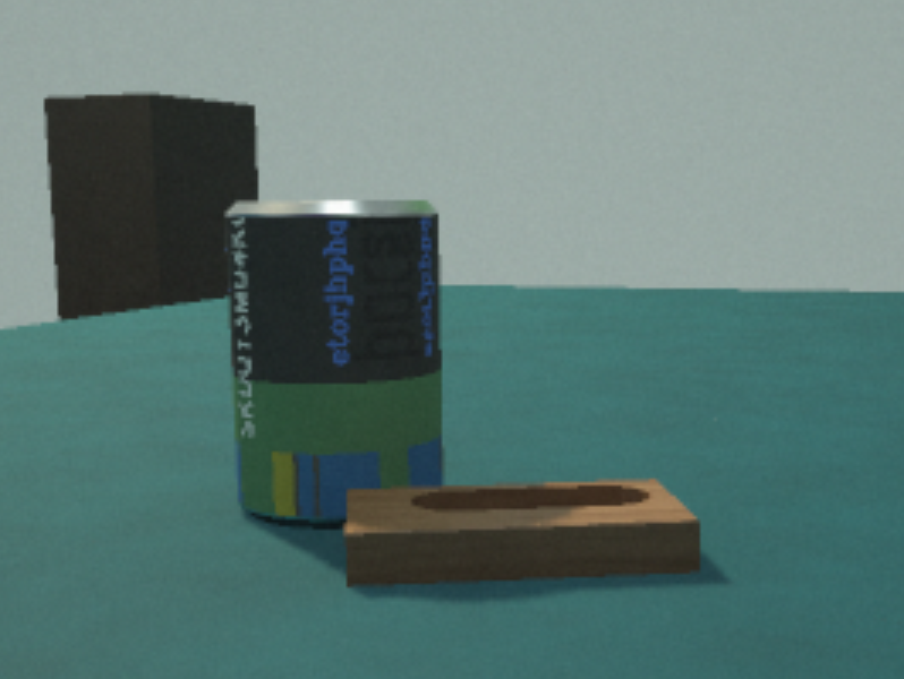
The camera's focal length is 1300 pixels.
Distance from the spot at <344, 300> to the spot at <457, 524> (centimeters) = 9.1
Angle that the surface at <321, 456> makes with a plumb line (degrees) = 0
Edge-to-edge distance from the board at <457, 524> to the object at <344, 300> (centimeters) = 0.6
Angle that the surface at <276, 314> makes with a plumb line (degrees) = 0
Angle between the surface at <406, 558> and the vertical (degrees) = 0
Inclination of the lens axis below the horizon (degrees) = 6
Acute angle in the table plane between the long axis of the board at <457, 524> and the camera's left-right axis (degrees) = 4
